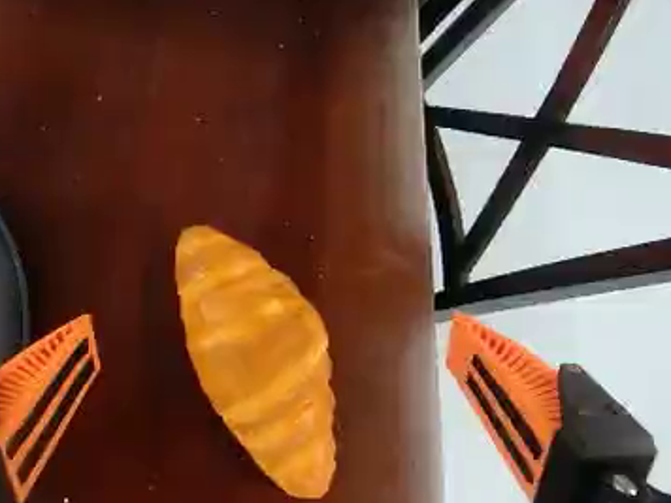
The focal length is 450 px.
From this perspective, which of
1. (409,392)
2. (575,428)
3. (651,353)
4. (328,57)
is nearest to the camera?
(575,428)

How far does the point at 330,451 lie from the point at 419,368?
82 mm

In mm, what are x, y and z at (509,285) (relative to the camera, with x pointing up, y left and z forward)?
(-34, -182, 510)

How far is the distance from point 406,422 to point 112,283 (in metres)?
0.18

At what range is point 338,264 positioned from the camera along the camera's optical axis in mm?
281

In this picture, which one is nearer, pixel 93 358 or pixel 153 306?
pixel 93 358

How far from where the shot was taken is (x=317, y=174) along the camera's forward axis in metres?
0.29

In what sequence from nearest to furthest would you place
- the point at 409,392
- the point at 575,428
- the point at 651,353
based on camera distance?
the point at 575,428, the point at 409,392, the point at 651,353

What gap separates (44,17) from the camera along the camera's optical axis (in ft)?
0.84

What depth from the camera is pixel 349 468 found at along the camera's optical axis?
24.8 centimetres

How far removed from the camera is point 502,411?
6.01 inches

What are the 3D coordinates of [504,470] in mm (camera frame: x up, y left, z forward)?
(-487, -371, 1088)

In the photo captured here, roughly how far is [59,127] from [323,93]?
0.17 metres

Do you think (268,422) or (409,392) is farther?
(409,392)

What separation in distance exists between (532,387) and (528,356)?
0.058 ft

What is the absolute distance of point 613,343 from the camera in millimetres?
1302

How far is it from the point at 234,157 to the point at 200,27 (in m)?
0.10

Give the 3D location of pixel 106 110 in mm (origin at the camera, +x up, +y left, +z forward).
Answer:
(87, 139, 255)

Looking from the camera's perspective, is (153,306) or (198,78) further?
(198,78)

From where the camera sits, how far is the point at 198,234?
0.23 metres

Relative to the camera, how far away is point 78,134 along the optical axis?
0.800 feet

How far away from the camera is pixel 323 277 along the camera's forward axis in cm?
27.5

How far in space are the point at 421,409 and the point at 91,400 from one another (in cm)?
18.0
